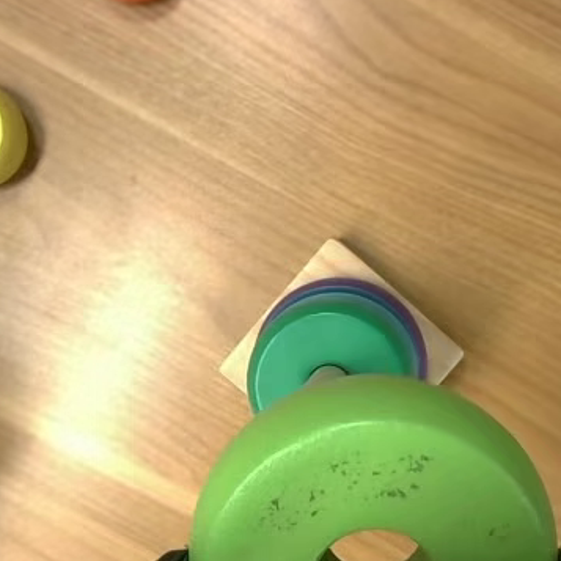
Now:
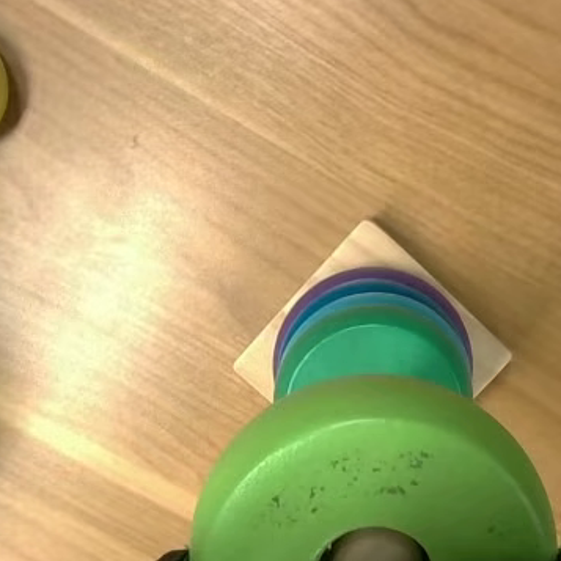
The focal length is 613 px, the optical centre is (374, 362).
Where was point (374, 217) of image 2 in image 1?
[339, 237]
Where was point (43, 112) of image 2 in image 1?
[56, 158]
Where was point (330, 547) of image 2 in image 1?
moved
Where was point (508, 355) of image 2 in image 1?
[460, 353]
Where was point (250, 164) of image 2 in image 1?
[232, 196]
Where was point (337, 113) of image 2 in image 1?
[305, 151]
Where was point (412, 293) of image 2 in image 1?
[372, 299]
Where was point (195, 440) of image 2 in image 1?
[188, 440]
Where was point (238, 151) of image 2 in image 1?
[221, 185]
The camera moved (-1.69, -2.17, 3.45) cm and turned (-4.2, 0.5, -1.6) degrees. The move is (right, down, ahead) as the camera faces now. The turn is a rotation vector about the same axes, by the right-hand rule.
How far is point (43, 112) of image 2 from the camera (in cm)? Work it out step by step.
Match in image 1: (56, 158)
Lens distortion: too large to triangulate
Estimated depth ≈ 24.8 cm
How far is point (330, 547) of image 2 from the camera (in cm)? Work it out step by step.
Match in image 1: it moved, so can't triangulate
Estimated depth ≈ 8.7 cm
